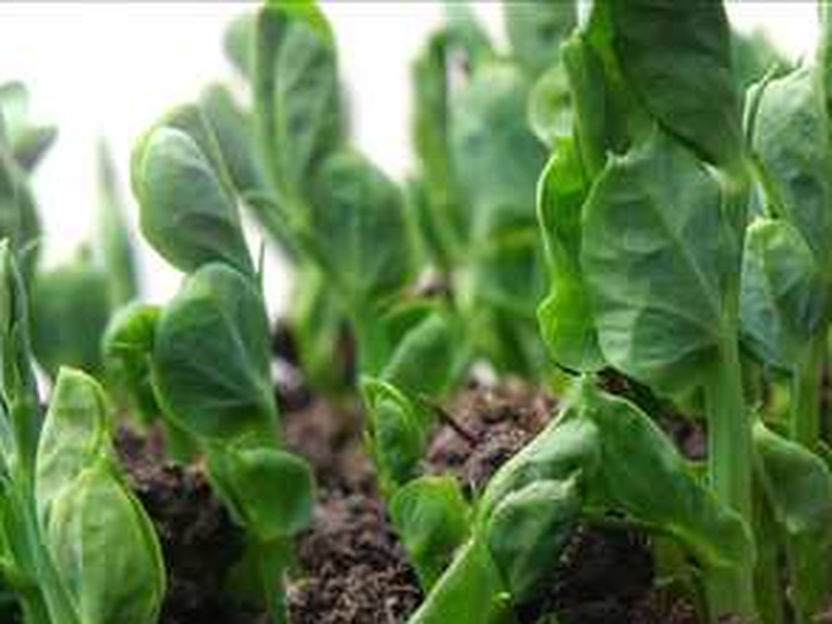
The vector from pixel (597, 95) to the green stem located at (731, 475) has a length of 4.1 centimeters.
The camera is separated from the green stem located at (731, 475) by 37.0 centimeters.
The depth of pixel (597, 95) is 35.9 centimeters.
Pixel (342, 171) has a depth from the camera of 45.0 centimeters.
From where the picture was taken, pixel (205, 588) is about 41.6 centimeters away.
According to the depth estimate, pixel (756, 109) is 38.2 centimeters from the camera.
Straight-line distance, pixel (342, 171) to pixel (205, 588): 6.2 centimeters.
